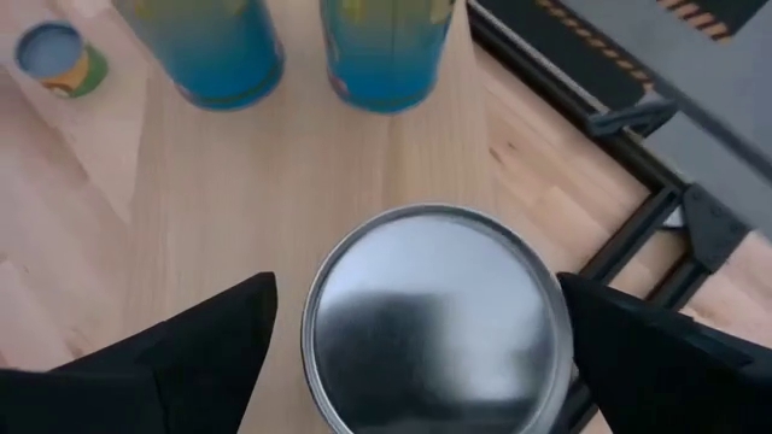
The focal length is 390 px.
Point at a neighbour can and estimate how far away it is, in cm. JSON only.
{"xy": [384, 34], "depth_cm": 16.8}
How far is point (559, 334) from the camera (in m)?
0.100
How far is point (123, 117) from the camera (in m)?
0.390
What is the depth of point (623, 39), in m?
1.424
